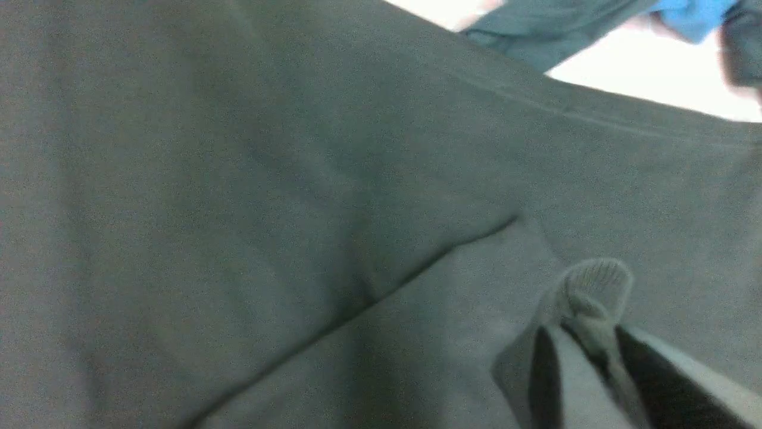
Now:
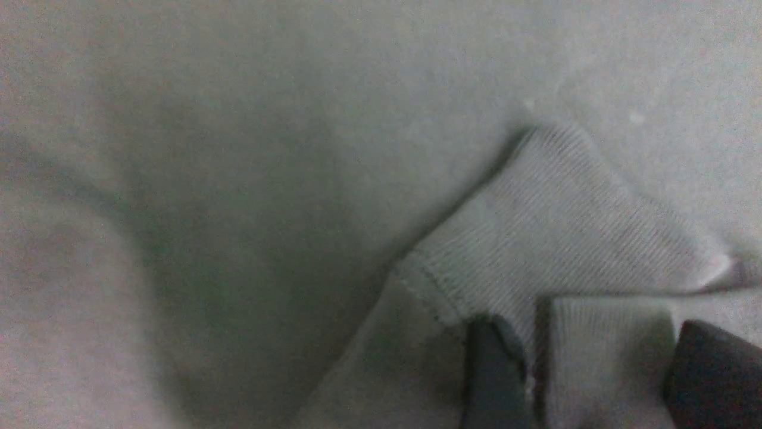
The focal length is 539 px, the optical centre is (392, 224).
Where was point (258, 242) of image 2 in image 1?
[404, 224]
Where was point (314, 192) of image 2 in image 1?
[430, 213]
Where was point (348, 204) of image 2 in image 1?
[442, 222]
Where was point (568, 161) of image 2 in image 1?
[537, 236]
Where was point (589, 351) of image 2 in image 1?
[522, 310]
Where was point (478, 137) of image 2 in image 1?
[503, 214]
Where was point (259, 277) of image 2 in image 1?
[401, 237]
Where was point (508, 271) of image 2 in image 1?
[499, 268]
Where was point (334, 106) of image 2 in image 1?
[448, 183]
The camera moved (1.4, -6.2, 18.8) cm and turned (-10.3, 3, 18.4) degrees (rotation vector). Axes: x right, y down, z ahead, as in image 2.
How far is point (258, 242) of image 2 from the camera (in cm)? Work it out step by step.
Same point in image 1: (404, 224)
Lens distortion: small
Corrected for the turn = (404, 224) rotated by (10.3, -3, -18.4) degrees = (360, 128)
Shift in y = 128 - 242 = -114 px
Pixels from centre = 128 - 224 = -96 px
Depth = (focal length * move down - pixels from centre * move ahead) / shift = (539 * (-6.2) - (-96) * 18.8) / (-114) = (-3341.8 - (-1804.8)) / (-114) = -1537 / (-114) = 13.5 cm
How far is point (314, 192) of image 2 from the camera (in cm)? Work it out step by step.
Same point in image 1: (430, 213)
Lens distortion: small
Corrected for the turn = (430, 213) rotated by (10.3, -3, -18.4) degrees = (381, 109)
Shift in y = 109 - 192 = -83 px
Pixels from centre = 109 - 224 = -115 px
Depth = (focal length * move down - pixels from centre * move ahead) / shift = (539 * (-6.2) - (-115) * 18.8) / (-83) = (-3341.8 - (-2162)) / (-83) = -1179.8 / (-83) = 14.2 cm
